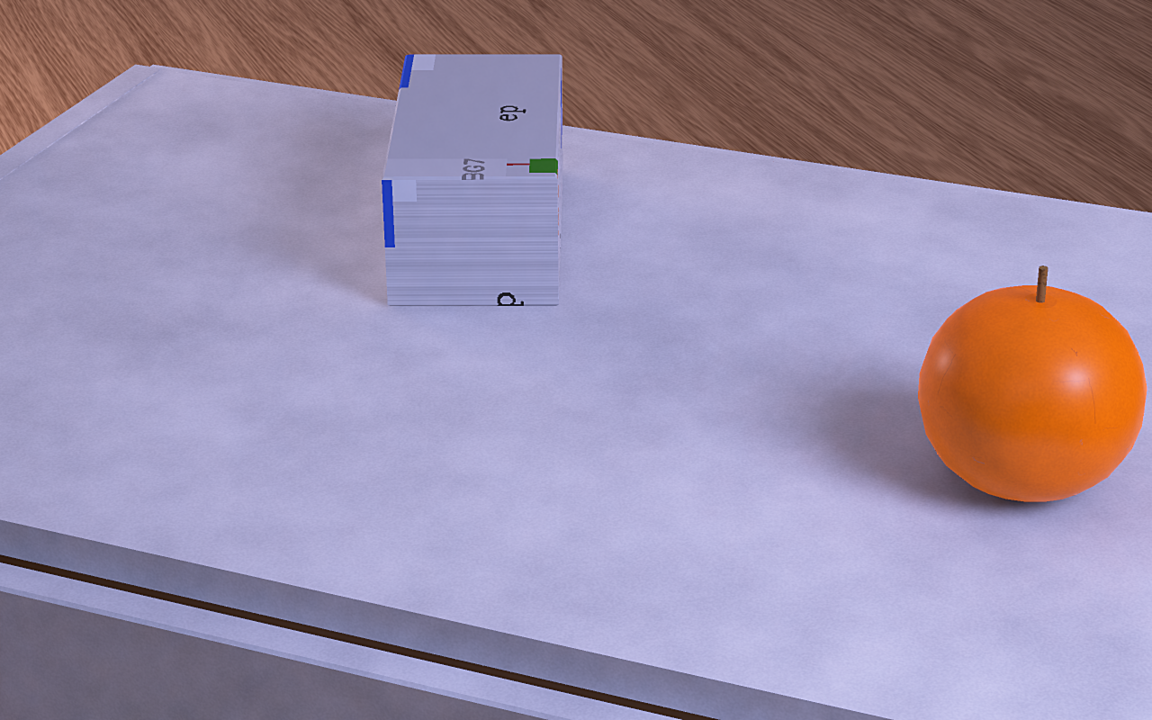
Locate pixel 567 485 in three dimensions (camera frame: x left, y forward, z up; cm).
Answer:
(0.2, 68.9, -3.6)

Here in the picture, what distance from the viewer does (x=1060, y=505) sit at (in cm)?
67.8

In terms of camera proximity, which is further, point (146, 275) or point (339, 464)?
point (146, 275)

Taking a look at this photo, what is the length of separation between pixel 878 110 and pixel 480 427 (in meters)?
1.238

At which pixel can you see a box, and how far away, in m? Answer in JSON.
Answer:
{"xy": [475, 182], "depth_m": 0.766}

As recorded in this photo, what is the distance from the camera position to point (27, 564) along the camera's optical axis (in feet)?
2.854

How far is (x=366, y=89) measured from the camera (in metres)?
1.951

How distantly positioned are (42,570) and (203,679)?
23.0cm

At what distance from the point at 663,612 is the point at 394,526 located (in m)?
0.085

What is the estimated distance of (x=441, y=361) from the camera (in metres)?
0.755

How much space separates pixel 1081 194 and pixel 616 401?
1.100m

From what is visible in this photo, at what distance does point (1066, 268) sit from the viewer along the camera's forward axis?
2.655 feet

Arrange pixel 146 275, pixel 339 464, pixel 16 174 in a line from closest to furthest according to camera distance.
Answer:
pixel 339 464
pixel 146 275
pixel 16 174

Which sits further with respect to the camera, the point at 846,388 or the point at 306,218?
the point at 306,218

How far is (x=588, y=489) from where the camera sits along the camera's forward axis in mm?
687

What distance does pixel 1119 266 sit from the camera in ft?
2.658

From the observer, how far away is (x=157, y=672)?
66.2 cm

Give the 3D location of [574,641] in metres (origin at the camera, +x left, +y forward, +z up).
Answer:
(0.000, 0.621, -0.073)
